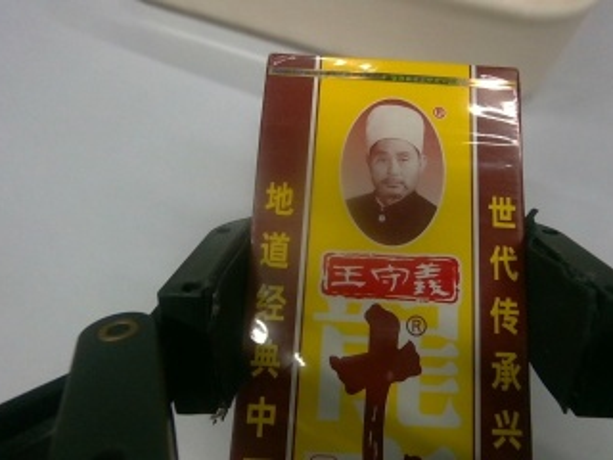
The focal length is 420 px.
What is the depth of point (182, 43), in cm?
19.5
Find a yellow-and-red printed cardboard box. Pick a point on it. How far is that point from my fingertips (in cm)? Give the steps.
Where the fingertips would meet: at (371, 253), depth ≈ 11.2 cm
Yellow-and-red printed cardboard box: at (387, 344), depth ≈ 8.1 cm
Ahead = object depth − fingertip depth = 8.1 − 11.2 = -3.1 cm
Right of the fingertips ≈ 0.1 cm
Down from the fingertips ≈ 1.6 cm
Distance = √(ahead² + right² + down²) = √((-3.1)² + 0.1² + 1.6²) = 3.5 cm
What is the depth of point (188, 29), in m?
0.199
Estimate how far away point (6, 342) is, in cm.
13.5
